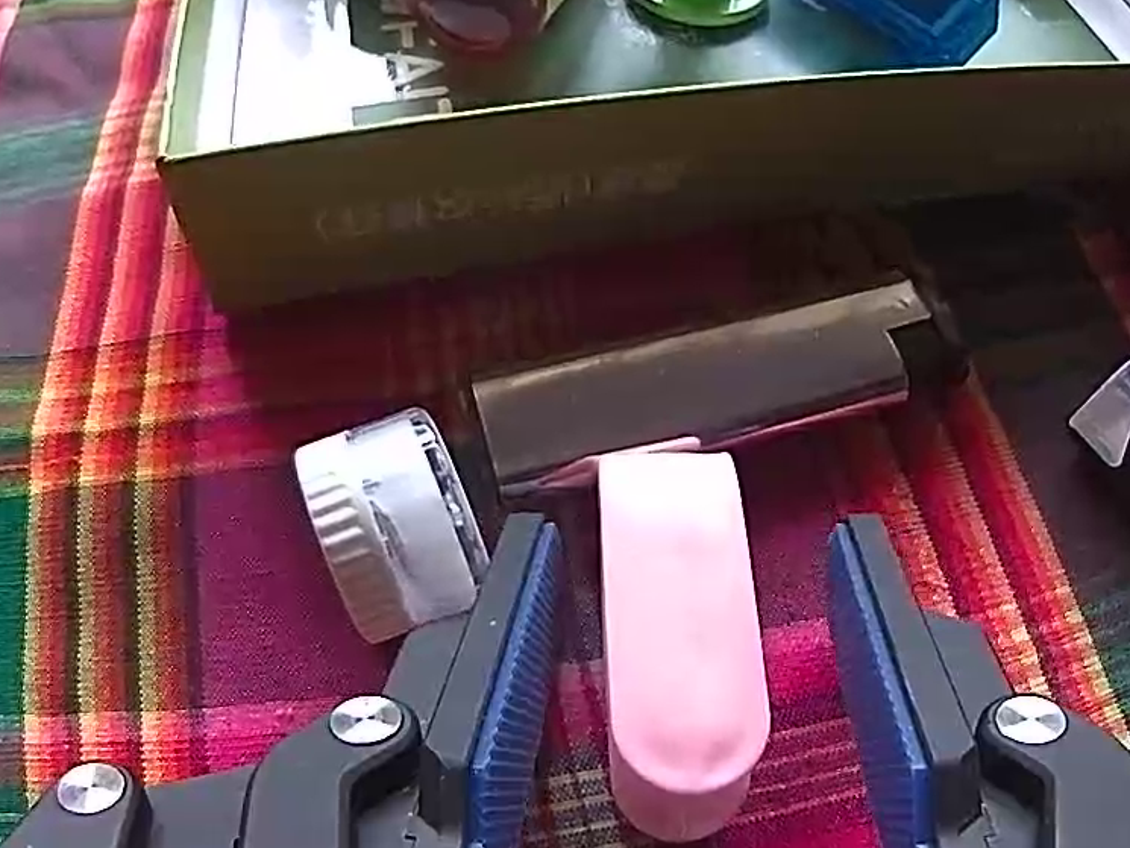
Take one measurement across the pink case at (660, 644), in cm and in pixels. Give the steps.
Real size ≈ 1.8 cm
Edge pixels: (603, 647), (761, 639)
Size in the image = √((761 - 603)² + (647 - 639)²) = 158 px
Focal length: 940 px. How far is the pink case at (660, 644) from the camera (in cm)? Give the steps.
Depth = focal length × real size / size in the image = 940 × 1.8 / 158 = 10.7 cm
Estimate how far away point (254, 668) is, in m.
0.112
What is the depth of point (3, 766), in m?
0.095
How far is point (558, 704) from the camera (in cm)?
11.6
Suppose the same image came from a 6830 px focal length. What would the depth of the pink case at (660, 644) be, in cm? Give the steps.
Depth = focal length × real size / size in the image = 6830 × 1.8 / 158 = 77.8 cm
